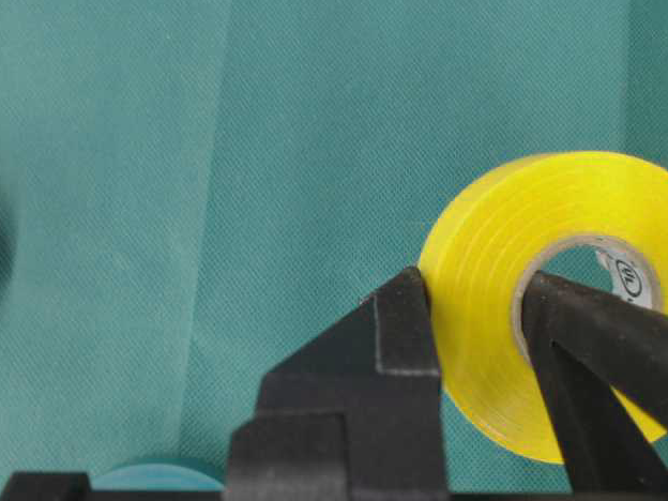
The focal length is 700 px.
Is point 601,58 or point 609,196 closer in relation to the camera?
point 609,196

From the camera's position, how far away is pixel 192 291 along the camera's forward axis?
228mm

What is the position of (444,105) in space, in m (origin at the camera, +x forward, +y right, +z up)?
(0.243, 0.039, 0.050)

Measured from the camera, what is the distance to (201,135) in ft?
0.774

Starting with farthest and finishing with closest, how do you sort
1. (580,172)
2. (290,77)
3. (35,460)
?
(290,77) > (35,460) > (580,172)

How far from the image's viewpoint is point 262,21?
0.243 meters

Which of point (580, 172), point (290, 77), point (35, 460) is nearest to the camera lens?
point (580, 172)

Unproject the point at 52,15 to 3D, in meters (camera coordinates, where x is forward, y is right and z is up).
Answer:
(0.239, -0.096, 0.080)

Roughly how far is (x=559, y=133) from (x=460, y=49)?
0.045m

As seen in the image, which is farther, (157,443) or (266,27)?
(266,27)

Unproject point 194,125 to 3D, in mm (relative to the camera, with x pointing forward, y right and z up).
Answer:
(236, -47, 42)

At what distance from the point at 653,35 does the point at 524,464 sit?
15.9 cm

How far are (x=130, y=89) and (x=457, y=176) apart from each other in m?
0.115

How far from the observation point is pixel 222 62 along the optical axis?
0.788ft

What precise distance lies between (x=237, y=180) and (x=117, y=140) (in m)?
0.042

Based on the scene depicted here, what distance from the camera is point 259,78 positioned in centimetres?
24.0

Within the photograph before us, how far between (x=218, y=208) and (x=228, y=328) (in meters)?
0.040

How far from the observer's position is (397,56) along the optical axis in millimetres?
245

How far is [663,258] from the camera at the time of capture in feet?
0.498

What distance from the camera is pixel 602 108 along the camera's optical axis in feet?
0.810

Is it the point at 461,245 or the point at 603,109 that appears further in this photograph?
the point at 603,109

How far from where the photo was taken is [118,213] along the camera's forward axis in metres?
0.230

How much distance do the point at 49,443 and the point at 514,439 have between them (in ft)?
0.477
